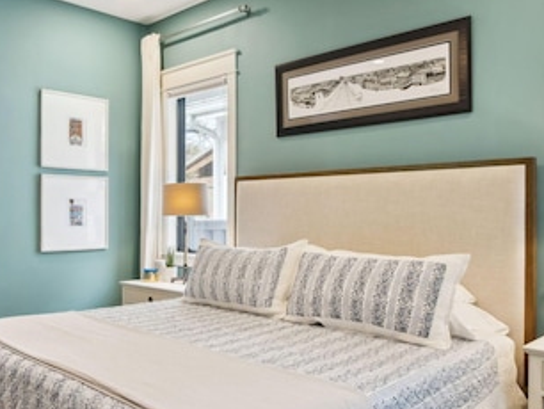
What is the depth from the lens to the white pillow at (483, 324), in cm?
244.5
